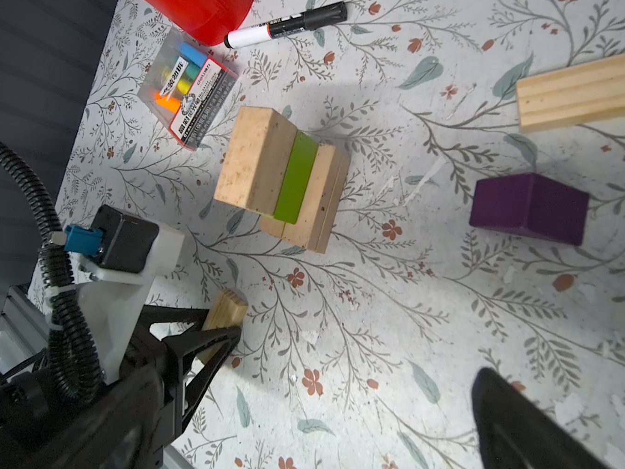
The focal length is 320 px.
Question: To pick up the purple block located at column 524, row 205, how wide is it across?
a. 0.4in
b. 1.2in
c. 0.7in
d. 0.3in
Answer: b.

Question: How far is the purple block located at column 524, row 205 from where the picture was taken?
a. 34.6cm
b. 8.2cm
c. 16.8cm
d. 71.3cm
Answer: c.

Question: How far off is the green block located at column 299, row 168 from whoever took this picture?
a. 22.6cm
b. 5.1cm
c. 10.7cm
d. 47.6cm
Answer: a.

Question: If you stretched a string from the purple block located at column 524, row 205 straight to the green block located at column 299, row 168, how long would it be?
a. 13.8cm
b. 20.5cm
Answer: a.

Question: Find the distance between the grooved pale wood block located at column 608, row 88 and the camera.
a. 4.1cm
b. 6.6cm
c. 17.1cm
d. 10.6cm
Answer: c.

